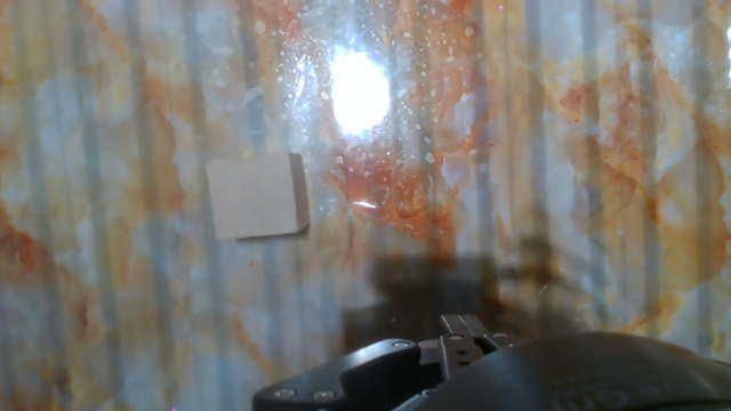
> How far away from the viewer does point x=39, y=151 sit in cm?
41.8 cm
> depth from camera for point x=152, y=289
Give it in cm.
42.9 cm
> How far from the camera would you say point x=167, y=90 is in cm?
41.5 cm
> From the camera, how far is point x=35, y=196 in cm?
42.1 cm
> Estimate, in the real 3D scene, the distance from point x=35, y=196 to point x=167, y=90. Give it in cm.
13.8 cm
